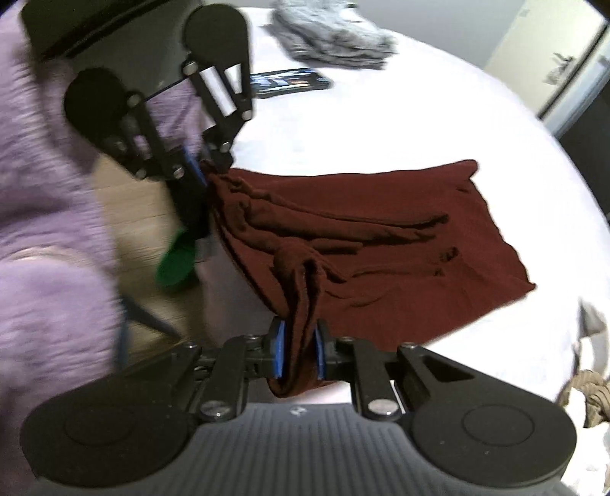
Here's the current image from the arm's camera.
Q1. Which one is more in the foreground, the white bed located at column 419, row 126 or the spot at pixel column 299, row 150?
A1. It looks like the spot at pixel column 299, row 150 is nearer.

Q2. Work out how far the spot at pixel column 365, row 309 is from the camera's viewpoint. Use inches. A rough figure will do.
A2. Roughly 9 inches.

Q3. does the spot at pixel column 395, row 206 sit further than 16 inches away from the lens
Yes or no?
A3. No.

Q4. Distance from camera to the spot at pixel column 187, row 154: does it exceed 4 inches? Yes or no?
A4. Yes.

Q5. What's the depth of the spot at pixel column 368, row 117 in this frame, in inches? A rough figure will do.
A5. That's 17 inches.

Q6. From the camera's point of view, is the spot at pixel column 220, row 449 or the spot at pixel column 544, row 223 farther away?
A6. Probably the spot at pixel column 544, row 223.

